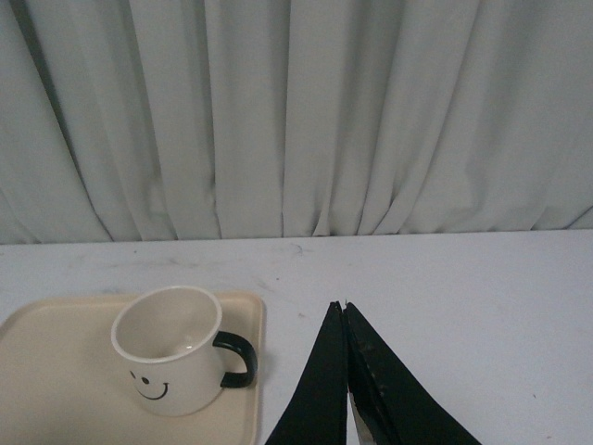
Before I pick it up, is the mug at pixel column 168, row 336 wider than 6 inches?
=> No
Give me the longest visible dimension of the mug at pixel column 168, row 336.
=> My estimate is 4.6 inches.
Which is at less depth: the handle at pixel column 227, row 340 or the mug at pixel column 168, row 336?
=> The handle is nearer the lens.
